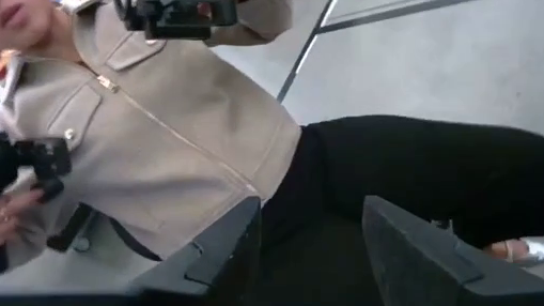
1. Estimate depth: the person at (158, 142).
17.5 inches
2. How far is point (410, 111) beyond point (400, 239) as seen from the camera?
54.2 inches
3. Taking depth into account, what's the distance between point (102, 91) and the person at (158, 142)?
3.6 inches
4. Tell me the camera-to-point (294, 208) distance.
20.0 inches
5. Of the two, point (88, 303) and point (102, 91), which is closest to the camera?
point (88, 303)
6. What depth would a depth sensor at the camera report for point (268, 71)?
94.7 inches
